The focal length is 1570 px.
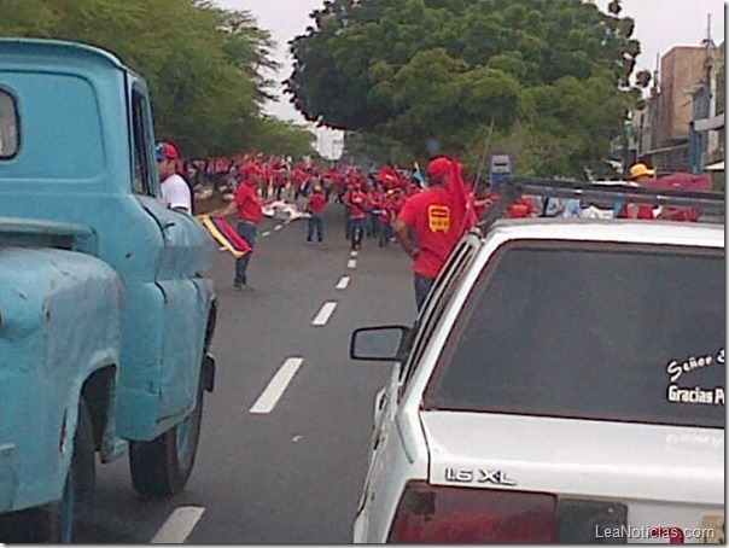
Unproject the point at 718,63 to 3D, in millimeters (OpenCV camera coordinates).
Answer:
(12727, -7567, 56438)

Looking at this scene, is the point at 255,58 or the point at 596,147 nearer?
the point at 596,147

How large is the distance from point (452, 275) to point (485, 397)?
1207 millimetres

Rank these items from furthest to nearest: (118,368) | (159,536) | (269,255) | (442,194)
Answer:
(269,255)
(442,194)
(159,536)
(118,368)

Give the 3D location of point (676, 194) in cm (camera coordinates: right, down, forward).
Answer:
(109, -28, 547)

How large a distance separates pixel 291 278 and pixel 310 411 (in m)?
15.5

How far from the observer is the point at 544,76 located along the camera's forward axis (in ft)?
159

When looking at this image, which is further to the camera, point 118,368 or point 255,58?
point 255,58

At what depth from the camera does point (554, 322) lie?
439 cm

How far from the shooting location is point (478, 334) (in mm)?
4379

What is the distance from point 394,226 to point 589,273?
8054mm

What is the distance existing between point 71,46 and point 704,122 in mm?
45281

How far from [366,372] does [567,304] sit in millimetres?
9662

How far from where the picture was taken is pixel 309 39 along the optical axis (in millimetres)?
55312

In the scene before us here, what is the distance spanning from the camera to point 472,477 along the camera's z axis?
378 centimetres

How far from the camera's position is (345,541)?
24.5ft

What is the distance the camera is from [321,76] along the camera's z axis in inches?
2124

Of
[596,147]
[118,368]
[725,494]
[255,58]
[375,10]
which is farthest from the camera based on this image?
[255,58]

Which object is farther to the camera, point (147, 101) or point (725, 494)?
point (147, 101)

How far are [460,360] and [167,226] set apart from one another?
2886 mm

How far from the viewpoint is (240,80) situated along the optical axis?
2067 inches

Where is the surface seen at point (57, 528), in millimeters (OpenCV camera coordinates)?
(-1056, 874, 5402)

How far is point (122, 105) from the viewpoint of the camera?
7.15 metres
